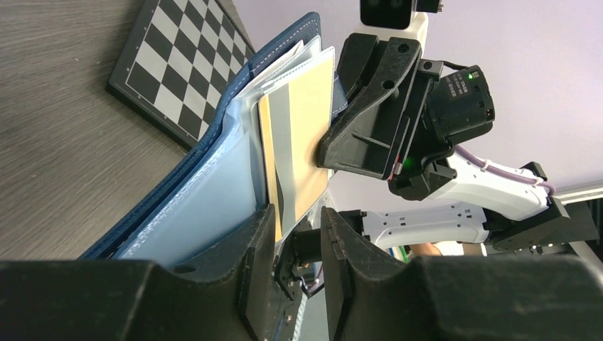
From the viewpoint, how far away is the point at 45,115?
0.820 feet

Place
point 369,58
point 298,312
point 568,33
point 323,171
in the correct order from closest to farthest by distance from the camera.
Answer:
point 323,171
point 369,58
point 298,312
point 568,33

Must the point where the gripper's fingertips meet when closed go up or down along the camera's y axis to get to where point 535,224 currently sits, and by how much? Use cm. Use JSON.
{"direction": "down", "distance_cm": 5.7}

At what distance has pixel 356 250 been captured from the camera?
0.086 meters

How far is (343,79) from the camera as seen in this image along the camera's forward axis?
0.699ft

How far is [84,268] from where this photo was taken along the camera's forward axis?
33mm

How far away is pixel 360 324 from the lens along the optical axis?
0.061 metres

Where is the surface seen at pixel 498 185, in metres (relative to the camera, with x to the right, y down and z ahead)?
(0.253, 0.019, 0.390)

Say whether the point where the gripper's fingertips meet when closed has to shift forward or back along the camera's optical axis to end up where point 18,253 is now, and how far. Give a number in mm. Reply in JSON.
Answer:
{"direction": "forward", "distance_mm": 63}

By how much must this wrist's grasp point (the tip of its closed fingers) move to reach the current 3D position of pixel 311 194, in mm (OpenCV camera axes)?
(9, -5, 32)

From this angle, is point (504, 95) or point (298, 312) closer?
point (298, 312)

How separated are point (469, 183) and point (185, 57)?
15.72 inches

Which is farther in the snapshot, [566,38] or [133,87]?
[566,38]

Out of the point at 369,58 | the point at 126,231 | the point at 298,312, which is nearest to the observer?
the point at 126,231

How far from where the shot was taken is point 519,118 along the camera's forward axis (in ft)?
2.291

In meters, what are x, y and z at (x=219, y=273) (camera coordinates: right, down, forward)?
(-0.017, 0.022, 0.065)

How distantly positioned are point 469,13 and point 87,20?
64.9cm

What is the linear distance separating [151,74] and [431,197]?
1.198 feet

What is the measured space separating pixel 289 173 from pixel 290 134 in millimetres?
21

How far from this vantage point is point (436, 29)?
2.069 ft

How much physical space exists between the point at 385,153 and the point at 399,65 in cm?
6.1

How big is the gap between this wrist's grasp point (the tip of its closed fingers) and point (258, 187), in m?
0.024

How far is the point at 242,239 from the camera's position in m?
0.095

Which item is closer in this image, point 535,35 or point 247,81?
point 247,81

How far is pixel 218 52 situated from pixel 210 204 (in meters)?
0.445

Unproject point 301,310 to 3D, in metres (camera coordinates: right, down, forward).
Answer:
(-0.001, 0.258, 0.565)

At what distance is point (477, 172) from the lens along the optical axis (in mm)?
383
